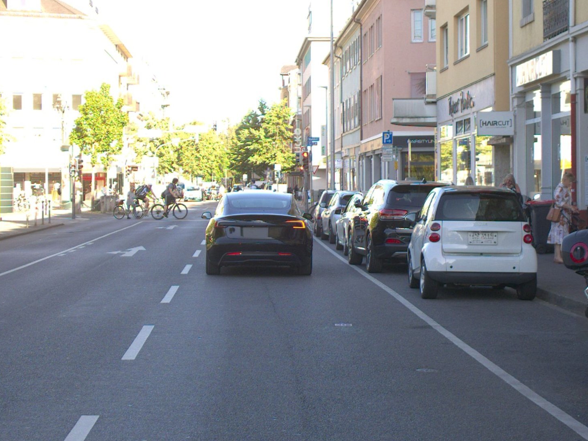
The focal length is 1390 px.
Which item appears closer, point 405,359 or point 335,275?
point 405,359

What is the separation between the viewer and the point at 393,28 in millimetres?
68660

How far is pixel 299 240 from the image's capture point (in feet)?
75.3

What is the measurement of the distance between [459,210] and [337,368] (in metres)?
7.53

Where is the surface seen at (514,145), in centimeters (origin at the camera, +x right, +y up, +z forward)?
(594, 200, 3736)

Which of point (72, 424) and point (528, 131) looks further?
point (528, 131)

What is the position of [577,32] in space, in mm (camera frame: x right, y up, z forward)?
(5800, 3821, 28481)

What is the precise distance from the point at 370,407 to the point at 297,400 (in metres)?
0.53

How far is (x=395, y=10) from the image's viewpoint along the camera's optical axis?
67.2m

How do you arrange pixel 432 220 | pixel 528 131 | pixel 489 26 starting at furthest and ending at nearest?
pixel 489 26, pixel 528 131, pixel 432 220

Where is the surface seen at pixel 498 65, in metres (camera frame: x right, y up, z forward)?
(5.68, 4.28, 38.57)

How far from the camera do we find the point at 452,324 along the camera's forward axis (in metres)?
15.7

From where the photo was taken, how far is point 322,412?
31.2 ft

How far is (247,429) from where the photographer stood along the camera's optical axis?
8763 millimetres

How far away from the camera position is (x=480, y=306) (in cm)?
1784

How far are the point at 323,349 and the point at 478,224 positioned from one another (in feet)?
20.4

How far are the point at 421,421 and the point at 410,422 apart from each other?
6.6 inches

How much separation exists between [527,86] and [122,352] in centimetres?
2357

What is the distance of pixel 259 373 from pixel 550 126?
2432 centimetres

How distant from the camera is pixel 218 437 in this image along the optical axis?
844 cm

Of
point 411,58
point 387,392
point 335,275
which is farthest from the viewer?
point 411,58

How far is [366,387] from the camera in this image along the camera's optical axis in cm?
1069

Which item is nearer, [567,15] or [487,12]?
[567,15]
